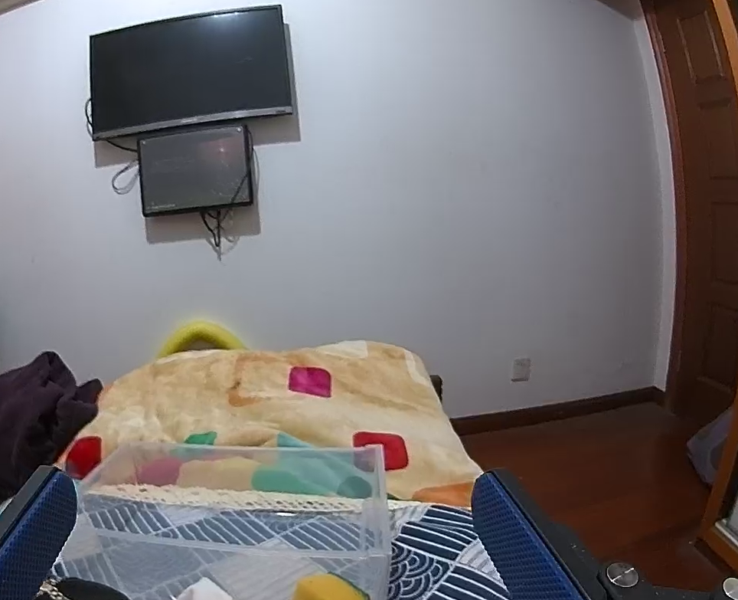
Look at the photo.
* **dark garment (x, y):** [21, 418]
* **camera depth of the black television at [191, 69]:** 143 centimeters
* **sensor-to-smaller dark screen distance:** 148 centimeters
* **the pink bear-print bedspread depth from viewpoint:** Not in view
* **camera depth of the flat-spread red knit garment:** Not in this picture
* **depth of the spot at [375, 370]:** 97 centimeters
